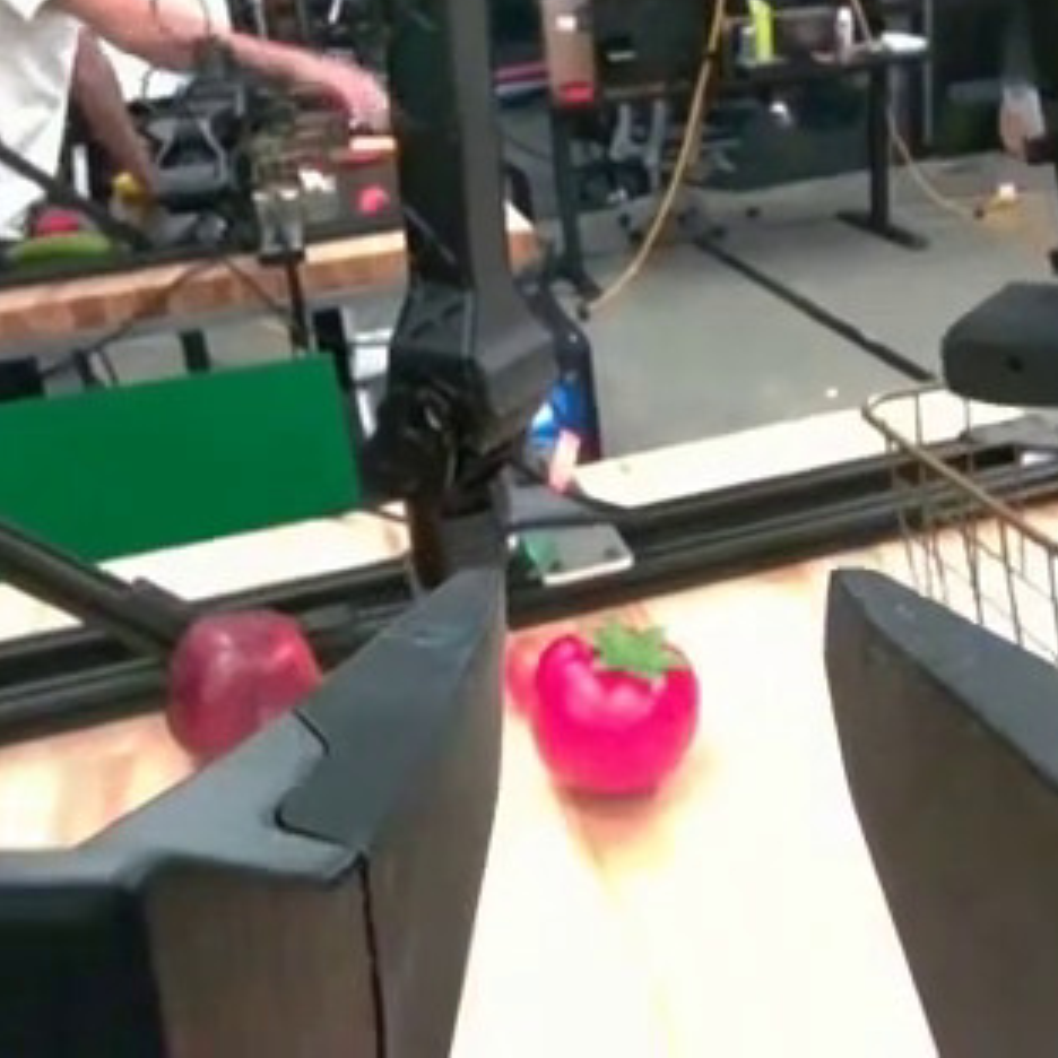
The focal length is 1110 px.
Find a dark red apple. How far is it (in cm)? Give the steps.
Position in the image: (242, 662)
Edge pixels: (168, 717), (296, 628)
Span in pixels = √((296 − 168)² + (717 − 628)²) = 156 px
Physical span ≈ 6.5 cm
Distance from the camera = focal length × physical span ÷ span in pixels = 1110 × 6.5 ÷ 156 = 46.2 cm
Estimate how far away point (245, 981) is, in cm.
4.4
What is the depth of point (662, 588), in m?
0.59
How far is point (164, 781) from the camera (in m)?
0.49
